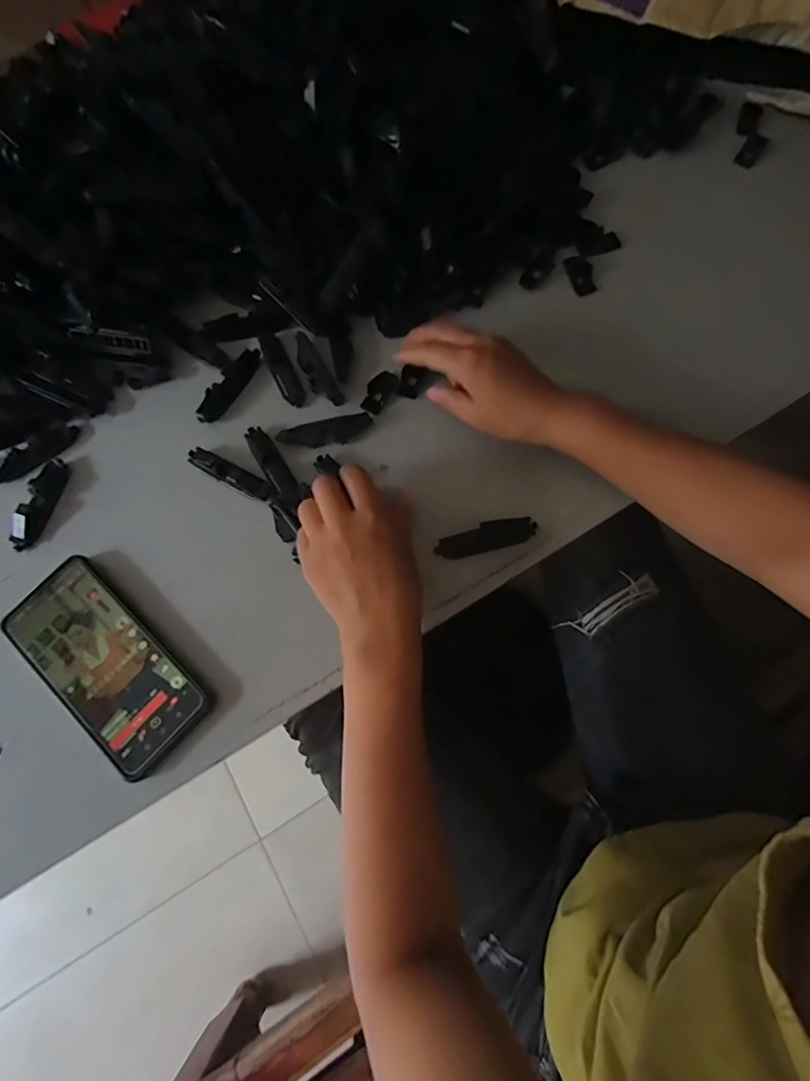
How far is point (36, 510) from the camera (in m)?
0.407
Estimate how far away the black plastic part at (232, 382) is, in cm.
43.8
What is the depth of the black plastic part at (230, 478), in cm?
41.8
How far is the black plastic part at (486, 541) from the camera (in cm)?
39.4
